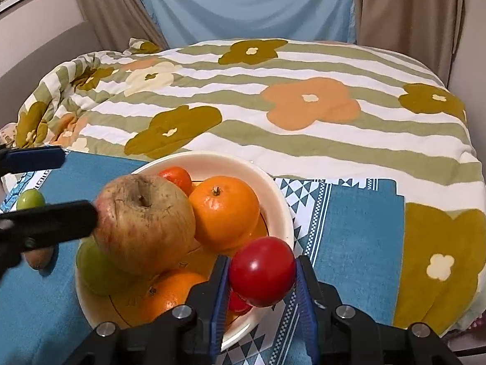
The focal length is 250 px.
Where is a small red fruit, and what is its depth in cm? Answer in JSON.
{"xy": [262, 272], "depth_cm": 10.0}
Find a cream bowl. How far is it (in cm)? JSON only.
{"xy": [281, 203], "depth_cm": 19.9}
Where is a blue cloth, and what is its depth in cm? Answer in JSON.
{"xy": [360, 232], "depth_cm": 20.4}
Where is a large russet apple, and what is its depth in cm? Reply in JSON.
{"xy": [145, 223], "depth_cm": 13.4}
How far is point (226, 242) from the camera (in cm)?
18.7
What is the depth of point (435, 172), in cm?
44.3
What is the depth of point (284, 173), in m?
0.527
